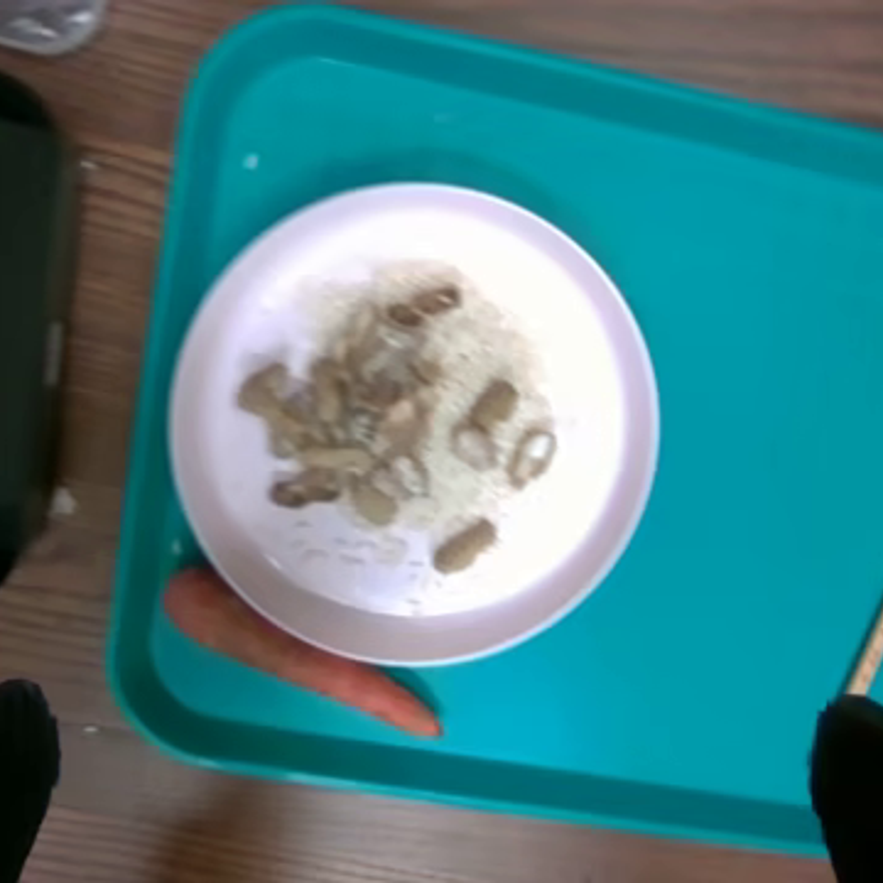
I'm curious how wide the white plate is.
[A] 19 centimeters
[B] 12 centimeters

A

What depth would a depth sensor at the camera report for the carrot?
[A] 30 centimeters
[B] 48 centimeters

A

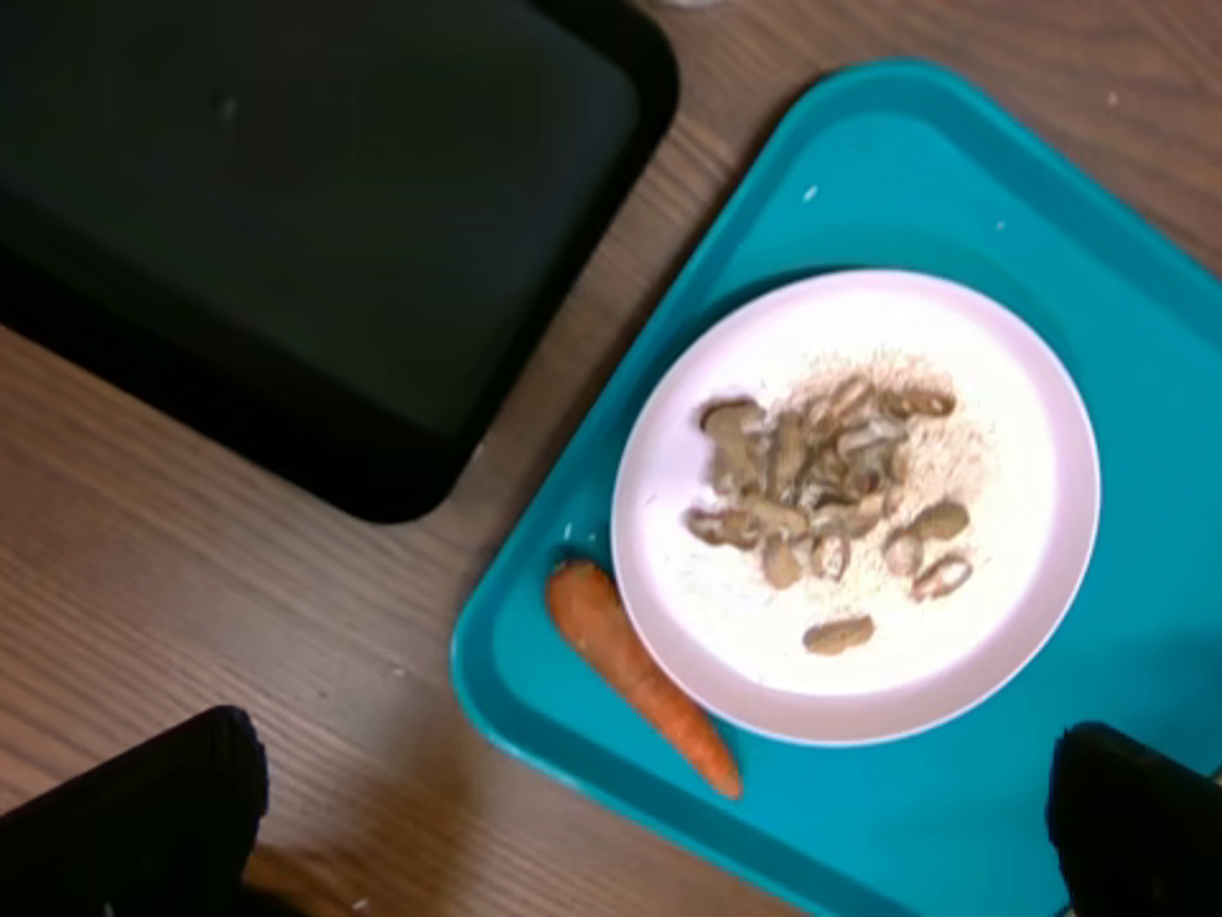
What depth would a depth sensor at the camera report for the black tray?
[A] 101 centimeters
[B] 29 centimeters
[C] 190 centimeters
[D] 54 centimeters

B

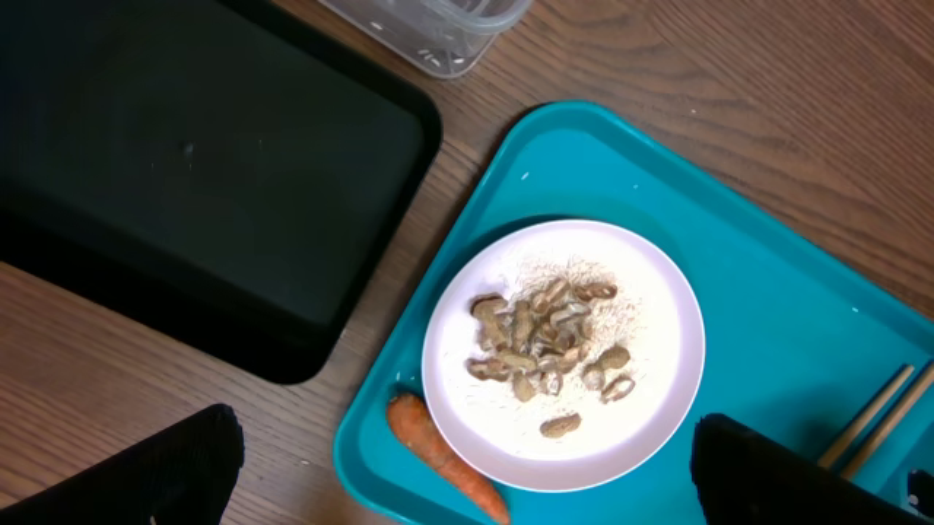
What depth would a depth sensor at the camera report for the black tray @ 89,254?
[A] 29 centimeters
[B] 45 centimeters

A

